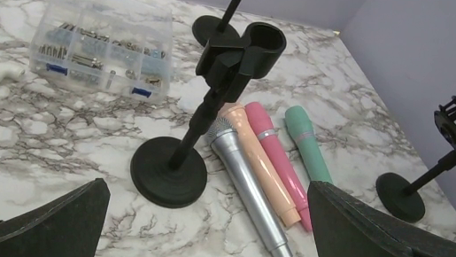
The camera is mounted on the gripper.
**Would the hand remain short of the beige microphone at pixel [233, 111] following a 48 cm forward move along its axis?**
No

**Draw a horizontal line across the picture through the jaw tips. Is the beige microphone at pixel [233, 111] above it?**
Yes

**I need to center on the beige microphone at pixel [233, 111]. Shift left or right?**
right

